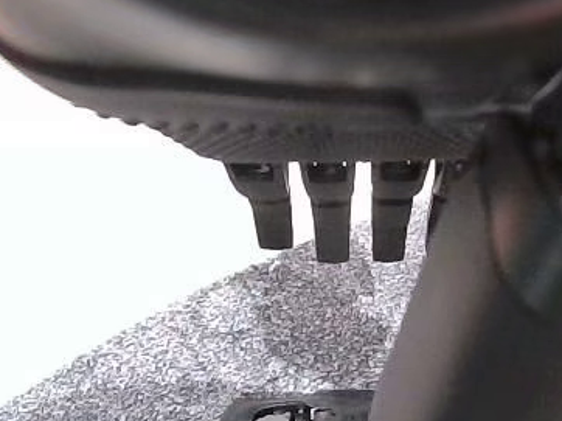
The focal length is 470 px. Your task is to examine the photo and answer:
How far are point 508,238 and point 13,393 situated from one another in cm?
51.9

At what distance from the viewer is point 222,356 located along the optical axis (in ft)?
1.501

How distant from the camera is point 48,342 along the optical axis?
1.549ft

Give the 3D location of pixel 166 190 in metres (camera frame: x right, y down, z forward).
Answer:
(-0.114, -0.018, 0.520)

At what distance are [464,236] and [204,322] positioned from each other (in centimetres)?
44.8

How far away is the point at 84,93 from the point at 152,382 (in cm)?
43.6

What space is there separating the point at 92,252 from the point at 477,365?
50.1 cm

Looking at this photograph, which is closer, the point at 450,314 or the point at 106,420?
the point at 450,314

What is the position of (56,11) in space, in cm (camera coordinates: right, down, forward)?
(-2.2, -2.0, 5.7)

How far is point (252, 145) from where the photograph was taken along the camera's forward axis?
7.9 cm

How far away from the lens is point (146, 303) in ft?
1.575

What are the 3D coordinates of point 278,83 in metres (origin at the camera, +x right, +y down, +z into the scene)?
(0.000, -0.014, 0.058)

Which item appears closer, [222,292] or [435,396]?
[435,396]

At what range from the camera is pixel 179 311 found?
0.475 m

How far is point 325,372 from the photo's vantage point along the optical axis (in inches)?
17.58

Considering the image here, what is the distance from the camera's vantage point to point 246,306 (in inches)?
18.60

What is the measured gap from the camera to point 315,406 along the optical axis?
400mm

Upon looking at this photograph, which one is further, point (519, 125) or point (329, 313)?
point (329, 313)

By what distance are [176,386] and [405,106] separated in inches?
17.57

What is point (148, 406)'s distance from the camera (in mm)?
446

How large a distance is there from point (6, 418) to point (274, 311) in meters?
0.251
